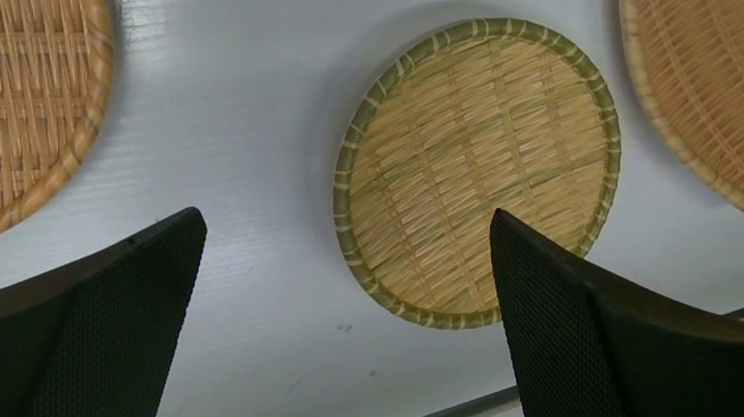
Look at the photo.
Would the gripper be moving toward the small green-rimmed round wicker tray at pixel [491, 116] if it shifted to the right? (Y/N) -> Y.
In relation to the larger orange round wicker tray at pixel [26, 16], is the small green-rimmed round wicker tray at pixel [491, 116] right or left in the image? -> right
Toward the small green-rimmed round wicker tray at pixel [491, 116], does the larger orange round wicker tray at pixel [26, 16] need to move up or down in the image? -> down
